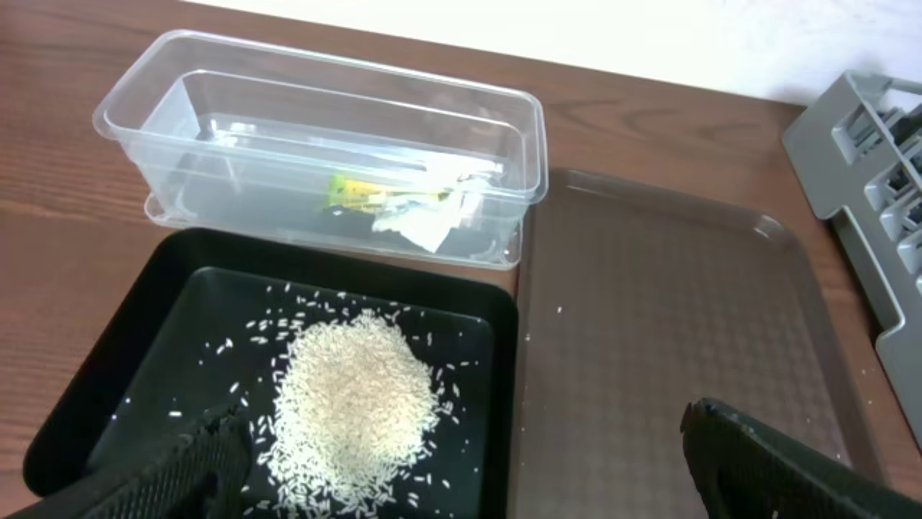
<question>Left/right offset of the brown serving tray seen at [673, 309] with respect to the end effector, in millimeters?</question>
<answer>191 mm to the right</answer>
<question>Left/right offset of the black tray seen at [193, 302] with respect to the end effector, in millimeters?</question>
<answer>208 mm to the left</answer>
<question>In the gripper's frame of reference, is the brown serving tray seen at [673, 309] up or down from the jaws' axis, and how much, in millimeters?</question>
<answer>156 mm down</answer>
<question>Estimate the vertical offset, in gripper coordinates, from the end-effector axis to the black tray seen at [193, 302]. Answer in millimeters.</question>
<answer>114 mm down</answer>
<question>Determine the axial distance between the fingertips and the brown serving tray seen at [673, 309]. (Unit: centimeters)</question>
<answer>29.4 cm</answer>
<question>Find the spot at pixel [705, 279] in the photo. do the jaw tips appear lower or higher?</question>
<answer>lower</answer>
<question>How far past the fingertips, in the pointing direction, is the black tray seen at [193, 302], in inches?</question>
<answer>9.3 in</answer>
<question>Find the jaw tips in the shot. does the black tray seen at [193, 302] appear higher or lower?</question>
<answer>higher</answer>
